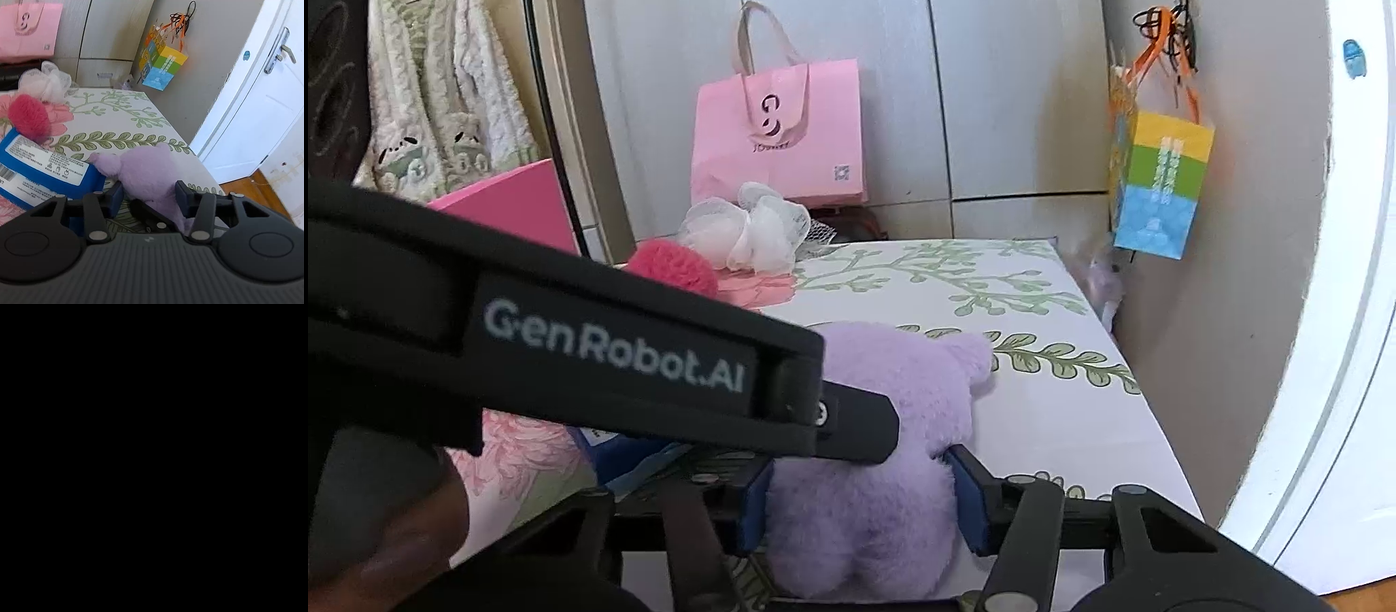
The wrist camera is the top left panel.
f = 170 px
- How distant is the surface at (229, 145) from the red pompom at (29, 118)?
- about 835 mm
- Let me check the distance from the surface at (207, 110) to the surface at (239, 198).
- about 539 mm
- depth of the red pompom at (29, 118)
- about 153 mm
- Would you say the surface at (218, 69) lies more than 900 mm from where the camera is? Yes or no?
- no
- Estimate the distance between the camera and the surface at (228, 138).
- about 747 mm
